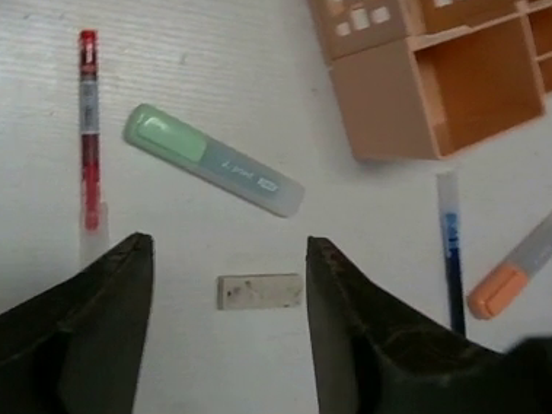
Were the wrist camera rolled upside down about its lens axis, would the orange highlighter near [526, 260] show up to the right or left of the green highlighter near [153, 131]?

left

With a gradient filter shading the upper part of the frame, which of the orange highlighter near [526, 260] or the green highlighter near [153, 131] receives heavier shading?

the green highlighter

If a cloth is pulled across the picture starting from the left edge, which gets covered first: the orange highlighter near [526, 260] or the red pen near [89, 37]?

the red pen

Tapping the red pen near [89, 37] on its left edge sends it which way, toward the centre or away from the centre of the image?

toward the centre

